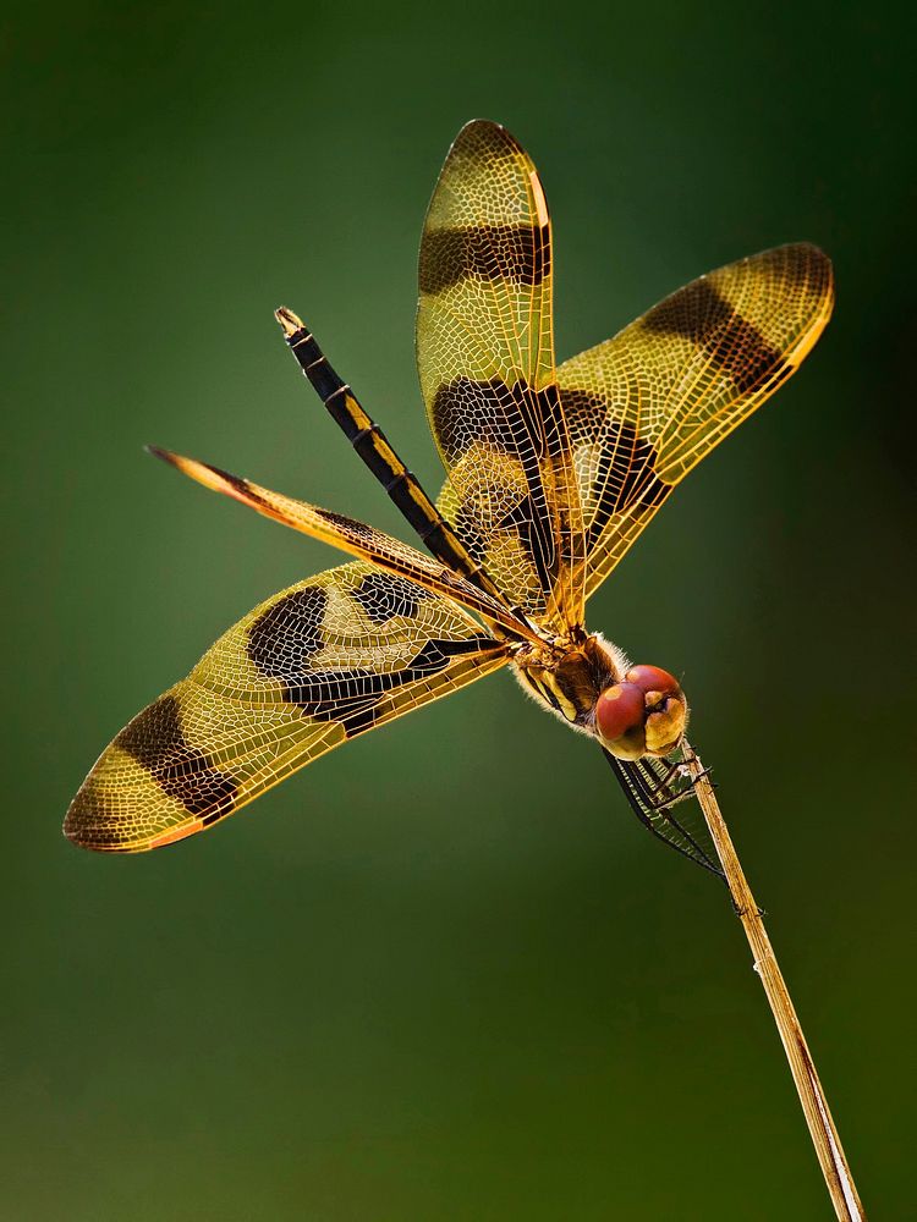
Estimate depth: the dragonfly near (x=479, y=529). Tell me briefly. In camera coordinates, the dragonfly near (x=479, y=529) has a depth of 10.1 cm.
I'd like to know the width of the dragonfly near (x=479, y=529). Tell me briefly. The breadth of the dragonfly near (x=479, y=529) is about 4.8 cm.
